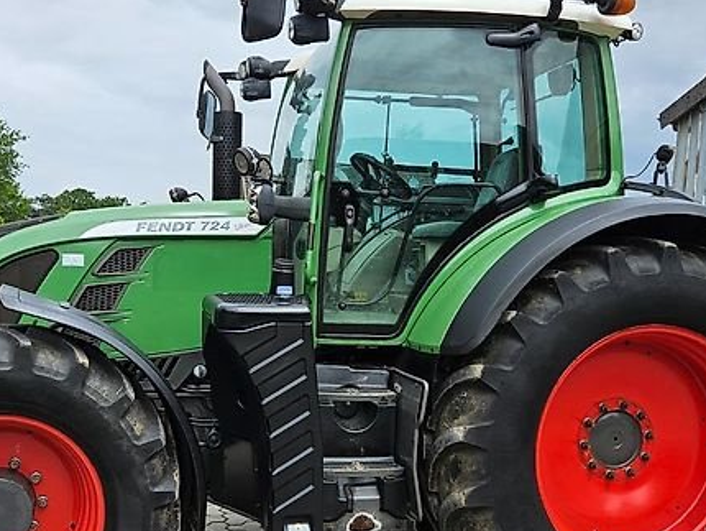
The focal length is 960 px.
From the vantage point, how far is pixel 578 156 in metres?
4.16

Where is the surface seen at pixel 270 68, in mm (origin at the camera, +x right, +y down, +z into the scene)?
(-370, -874, 4250)

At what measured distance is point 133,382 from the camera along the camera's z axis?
3.49 m

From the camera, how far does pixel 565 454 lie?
378cm

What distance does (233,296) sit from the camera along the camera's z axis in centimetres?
373

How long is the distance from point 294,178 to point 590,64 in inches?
52.5

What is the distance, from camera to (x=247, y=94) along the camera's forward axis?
14.8 ft

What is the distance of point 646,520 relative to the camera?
3908 mm

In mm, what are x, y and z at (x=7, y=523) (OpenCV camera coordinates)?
(-1177, 879, 3184)

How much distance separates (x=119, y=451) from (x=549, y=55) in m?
2.38

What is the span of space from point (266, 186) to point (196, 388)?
2.94ft

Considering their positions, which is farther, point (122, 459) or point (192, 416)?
point (192, 416)

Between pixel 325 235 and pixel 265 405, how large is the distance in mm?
752

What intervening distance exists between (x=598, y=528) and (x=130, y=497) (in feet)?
6.05

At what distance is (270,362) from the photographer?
3471 mm

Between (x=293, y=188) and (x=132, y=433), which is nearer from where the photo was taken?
(x=132, y=433)

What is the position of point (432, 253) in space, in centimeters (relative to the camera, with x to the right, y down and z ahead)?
(32, -5, 399)

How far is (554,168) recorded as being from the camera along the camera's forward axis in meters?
4.13

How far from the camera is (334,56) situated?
386 centimetres

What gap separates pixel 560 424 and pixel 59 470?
1.90 m

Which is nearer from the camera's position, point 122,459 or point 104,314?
point 122,459
